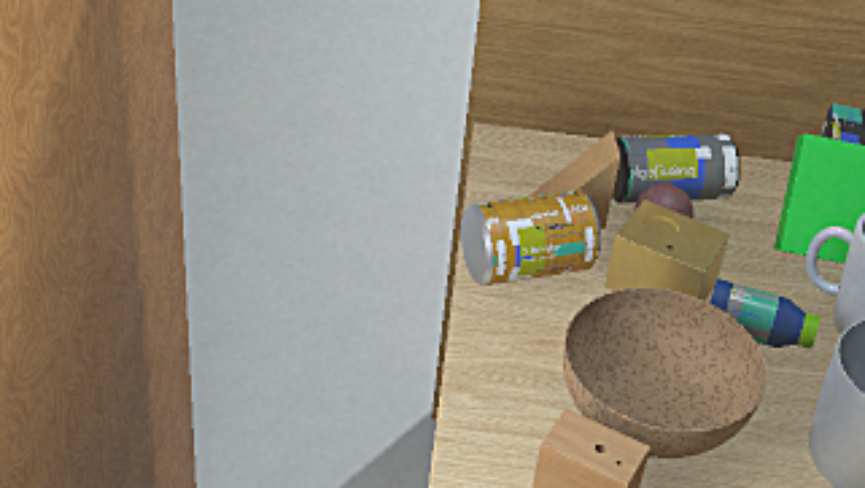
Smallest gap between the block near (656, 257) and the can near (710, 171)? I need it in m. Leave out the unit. 0.052
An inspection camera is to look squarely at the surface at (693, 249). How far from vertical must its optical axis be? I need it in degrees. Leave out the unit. 1
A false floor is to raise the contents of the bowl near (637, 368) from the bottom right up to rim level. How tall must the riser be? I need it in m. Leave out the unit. 0.061
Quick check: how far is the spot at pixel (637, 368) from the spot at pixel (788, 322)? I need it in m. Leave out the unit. 0.138
